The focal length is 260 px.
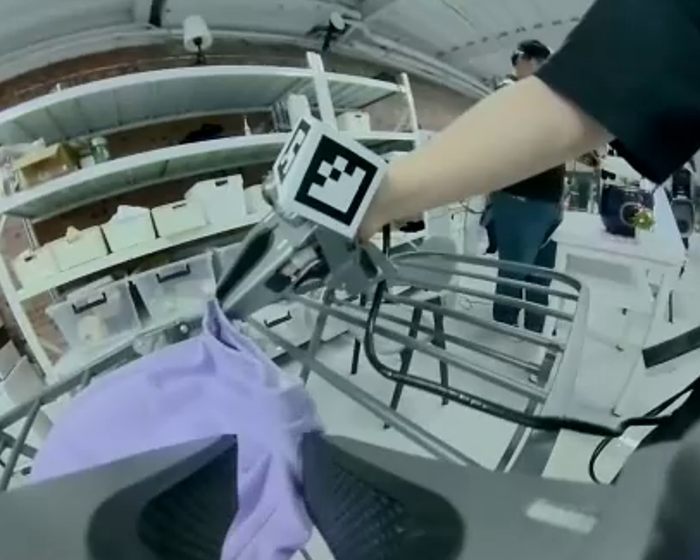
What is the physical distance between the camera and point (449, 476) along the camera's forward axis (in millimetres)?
70

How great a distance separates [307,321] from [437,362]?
84.4 centimetres

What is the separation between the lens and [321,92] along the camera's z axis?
1.521 m

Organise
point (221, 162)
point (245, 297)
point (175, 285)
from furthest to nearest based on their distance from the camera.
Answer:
point (221, 162)
point (175, 285)
point (245, 297)

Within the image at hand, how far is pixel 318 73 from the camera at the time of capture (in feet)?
4.858

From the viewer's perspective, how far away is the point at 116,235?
884mm

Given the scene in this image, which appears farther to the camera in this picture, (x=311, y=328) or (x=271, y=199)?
(x=311, y=328)

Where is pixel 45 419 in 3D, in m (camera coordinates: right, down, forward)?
(-1.792, 0.838, 0.738)

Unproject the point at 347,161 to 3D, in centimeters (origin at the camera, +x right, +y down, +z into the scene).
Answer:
(0.1, -8.7, 18.8)

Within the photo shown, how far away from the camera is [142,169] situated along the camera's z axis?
100.6 cm

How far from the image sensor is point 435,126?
3.535 meters

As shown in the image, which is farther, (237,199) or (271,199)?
(237,199)

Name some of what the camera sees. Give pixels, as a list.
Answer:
- sweatshirt [157,404]

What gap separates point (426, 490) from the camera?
2.57 inches

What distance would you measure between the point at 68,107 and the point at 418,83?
3851mm

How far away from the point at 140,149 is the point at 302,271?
1.915 metres

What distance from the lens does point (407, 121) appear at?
223.6 centimetres

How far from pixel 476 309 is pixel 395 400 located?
1.418 m
